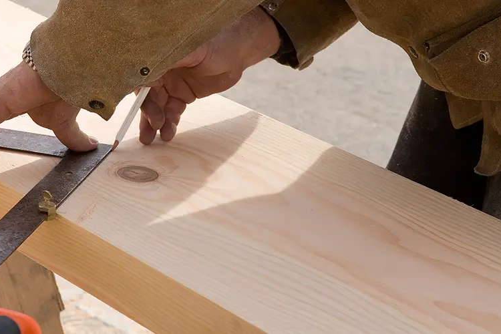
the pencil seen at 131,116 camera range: 1.6 metres
